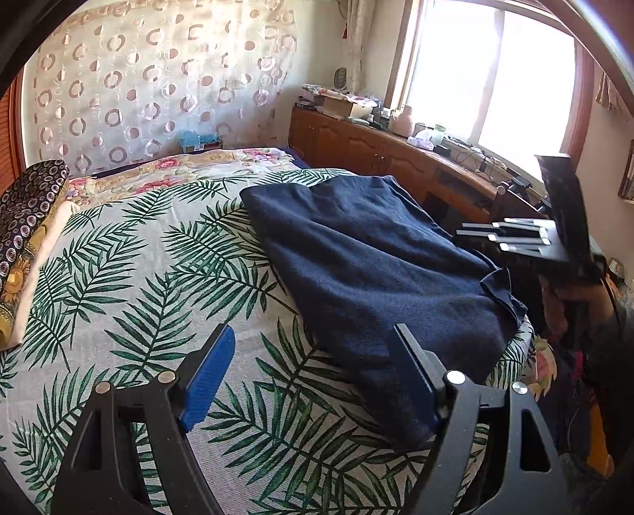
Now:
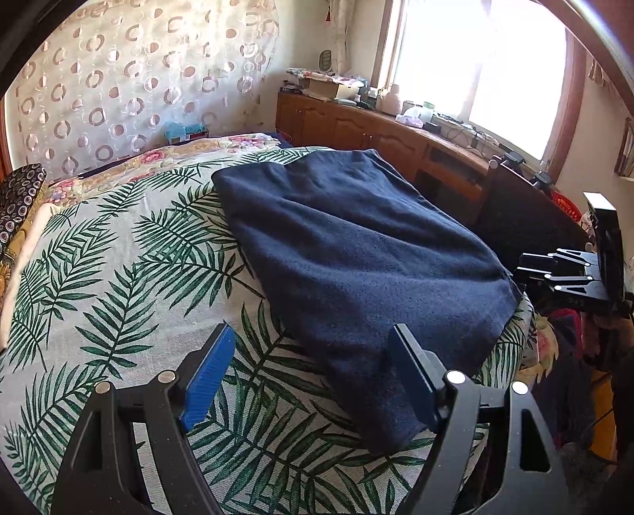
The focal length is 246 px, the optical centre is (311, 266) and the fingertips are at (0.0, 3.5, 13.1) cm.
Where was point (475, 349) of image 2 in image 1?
[480, 365]
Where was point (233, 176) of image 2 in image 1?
[262, 195]
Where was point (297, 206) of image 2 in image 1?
[325, 229]
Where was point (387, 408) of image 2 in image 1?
[409, 411]
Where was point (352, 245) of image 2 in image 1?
[377, 269]
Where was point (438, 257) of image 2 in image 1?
[450, 281]
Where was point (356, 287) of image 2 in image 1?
[382, 308]
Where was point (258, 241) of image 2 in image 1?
[290, 261]
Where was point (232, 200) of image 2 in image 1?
[262, 218]
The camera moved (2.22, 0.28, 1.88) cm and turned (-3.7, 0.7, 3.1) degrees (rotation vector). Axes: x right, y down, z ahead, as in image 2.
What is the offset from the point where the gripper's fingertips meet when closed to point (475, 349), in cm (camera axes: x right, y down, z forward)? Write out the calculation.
Match in image 1: (480, 365)
Lens distortion: too large to triangulate
Estimated depth ≈ 14.0 cm
Right of the camera ≈ 11.8 cm
Down from the camera ≈ 6.0 cm
Offset = (right, down, depth) - fingertips = (11.8, 6.0, 14.0) - (0.0, 3.5, 13.1) = (11.8, 2.5, 0.9) cm
Would the fingertips close on that exact spot? no
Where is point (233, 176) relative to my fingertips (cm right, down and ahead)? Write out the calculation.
Match in image 1: (262, 195)
Lens distortion: too large to triangulate
Estimated depth ≈ 26.3 cm
Right of the camera ≈ -9.0 cm
Down from the camera ≈ -10.4 cm
Offset = (right, down, depth) - fingertips = (-9.0, -10.4, 26.3) - (0.0, 3.5, 13.1) = (-9.0, -13.9, 13.2) cm
Would the fingertips close on that exact spot? no
